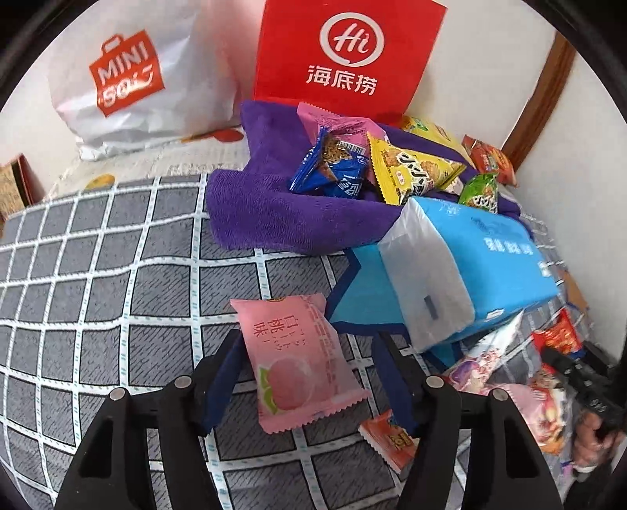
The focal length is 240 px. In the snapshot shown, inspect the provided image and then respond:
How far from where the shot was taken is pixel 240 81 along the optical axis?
249mm

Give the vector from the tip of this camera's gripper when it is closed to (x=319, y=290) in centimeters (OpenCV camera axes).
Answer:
(0.7, -2.4, 1.7)

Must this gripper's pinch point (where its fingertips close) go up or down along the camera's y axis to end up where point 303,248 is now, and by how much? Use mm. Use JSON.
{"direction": "up", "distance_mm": 50}

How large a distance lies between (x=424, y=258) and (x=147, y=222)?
0.621 feet

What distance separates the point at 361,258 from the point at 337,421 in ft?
0.36

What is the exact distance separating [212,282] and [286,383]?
0.240 feet

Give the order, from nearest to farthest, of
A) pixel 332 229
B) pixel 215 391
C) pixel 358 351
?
pixel 215 391 < pixel 358 351 < pixel 332 229

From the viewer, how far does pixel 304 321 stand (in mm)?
117

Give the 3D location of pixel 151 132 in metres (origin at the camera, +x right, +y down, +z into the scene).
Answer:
(-0.193, -0.171, 0.210)

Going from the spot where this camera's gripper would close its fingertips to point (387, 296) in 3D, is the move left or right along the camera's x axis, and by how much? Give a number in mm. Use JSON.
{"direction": "right", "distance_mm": 52}

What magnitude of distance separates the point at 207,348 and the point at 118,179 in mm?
211

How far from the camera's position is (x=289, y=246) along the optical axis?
15.4cm

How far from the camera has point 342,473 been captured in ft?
0.28

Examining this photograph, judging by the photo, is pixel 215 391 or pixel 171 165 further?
pixel 171 165

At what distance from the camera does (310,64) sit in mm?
220

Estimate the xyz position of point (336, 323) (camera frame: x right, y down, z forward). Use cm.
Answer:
(1.5, 2.9, 13.5)

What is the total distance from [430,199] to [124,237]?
21.4 centimetres

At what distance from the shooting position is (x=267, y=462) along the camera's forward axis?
0.09 m

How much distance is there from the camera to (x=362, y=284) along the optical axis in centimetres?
15.7

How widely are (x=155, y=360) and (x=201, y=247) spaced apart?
77 mm

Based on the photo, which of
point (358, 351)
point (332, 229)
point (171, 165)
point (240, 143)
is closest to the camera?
point (358, 351)

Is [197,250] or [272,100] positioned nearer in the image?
[197,250]

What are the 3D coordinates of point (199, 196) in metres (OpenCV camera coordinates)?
(-0.086, -0.059, 0.168)

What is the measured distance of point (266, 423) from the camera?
0.312 feet

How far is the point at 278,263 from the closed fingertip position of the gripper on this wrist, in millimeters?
50

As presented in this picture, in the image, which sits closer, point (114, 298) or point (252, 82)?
point (114, 298)

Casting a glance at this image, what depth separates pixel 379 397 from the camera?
11.3 centimetres
